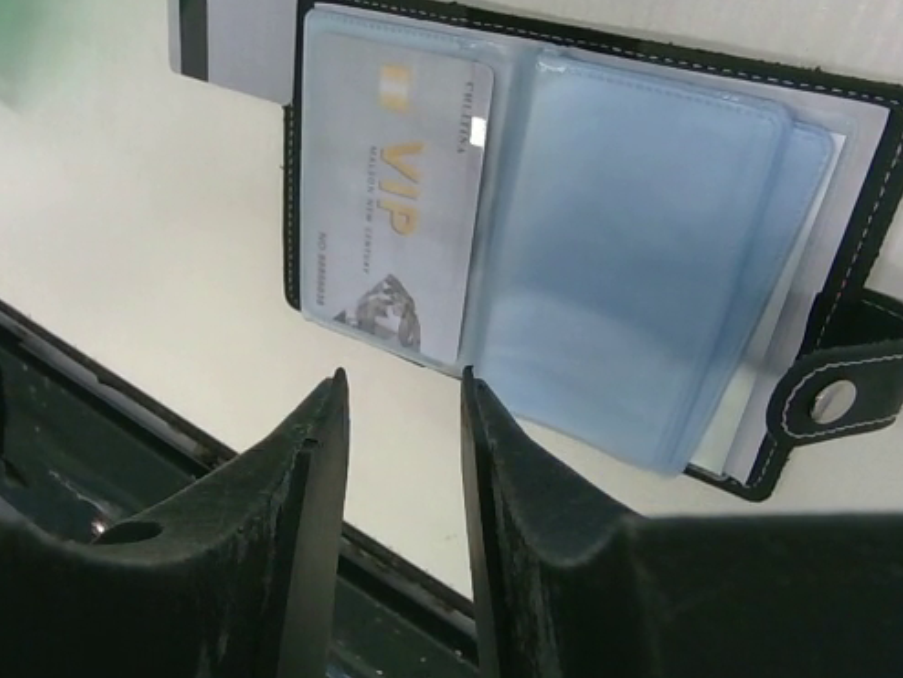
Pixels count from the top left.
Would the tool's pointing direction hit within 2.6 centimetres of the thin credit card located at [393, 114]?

Yep.

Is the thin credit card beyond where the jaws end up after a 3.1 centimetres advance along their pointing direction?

Yep.

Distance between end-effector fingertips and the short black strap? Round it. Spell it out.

Nine centimetres.

